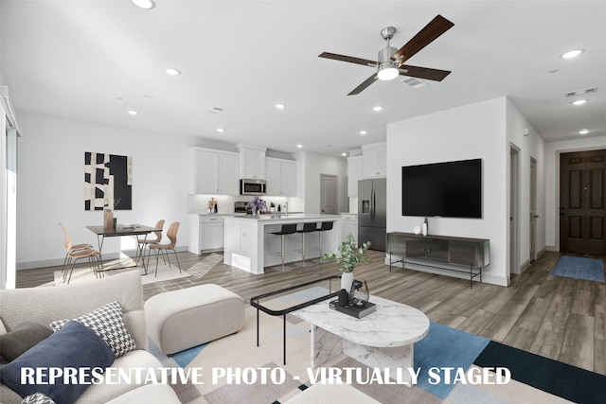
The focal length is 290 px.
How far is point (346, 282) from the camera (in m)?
2.283
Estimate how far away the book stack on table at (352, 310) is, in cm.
216.6
